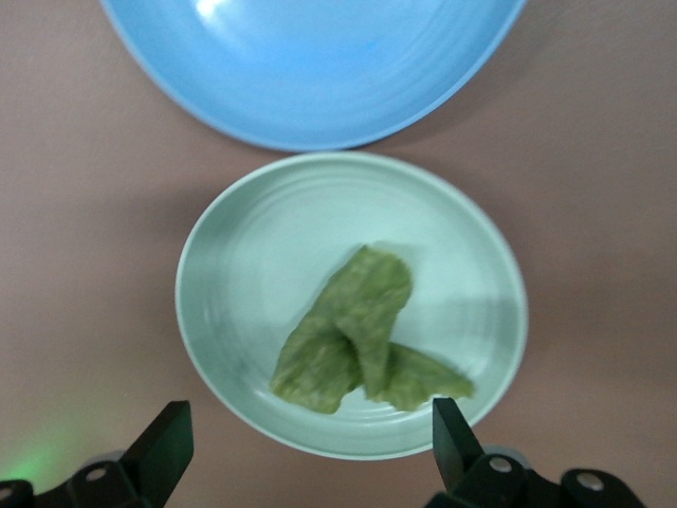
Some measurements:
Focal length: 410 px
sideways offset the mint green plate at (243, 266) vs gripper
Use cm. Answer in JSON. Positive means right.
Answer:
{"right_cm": -4.7}
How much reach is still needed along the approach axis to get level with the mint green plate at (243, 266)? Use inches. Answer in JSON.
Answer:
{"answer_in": 3.6}
